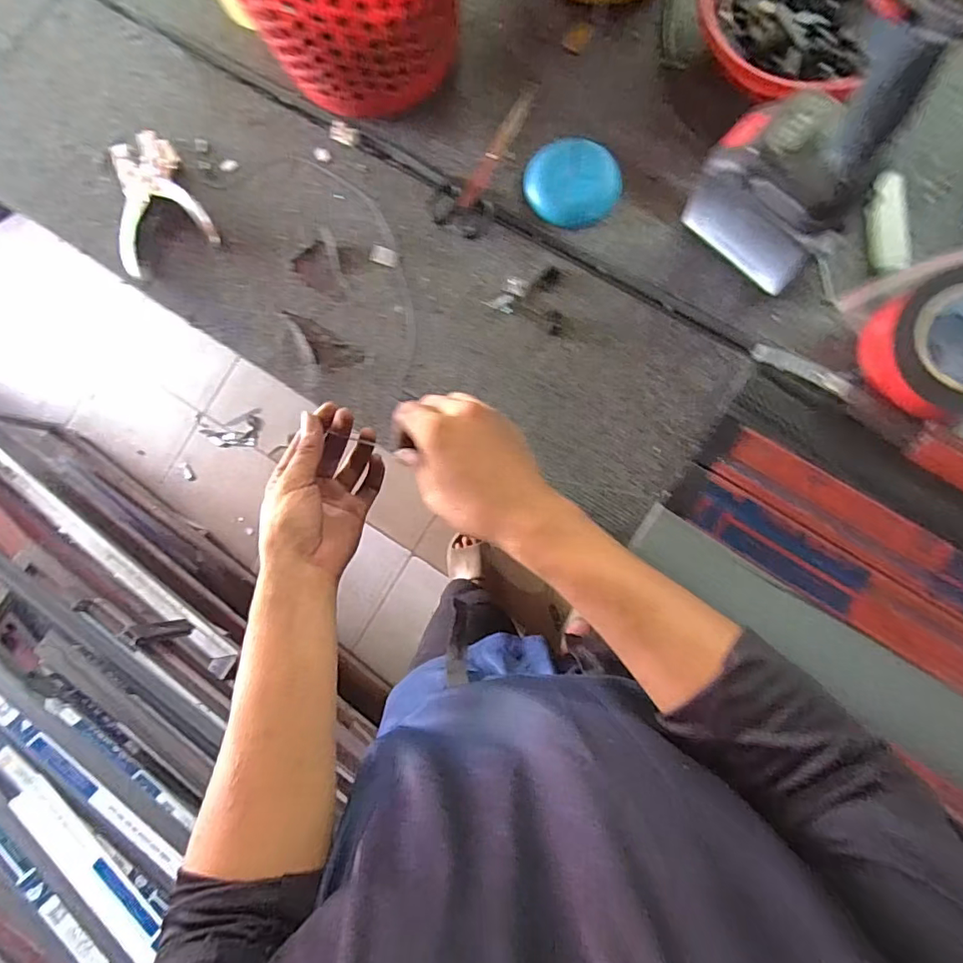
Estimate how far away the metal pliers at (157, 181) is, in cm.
56.7
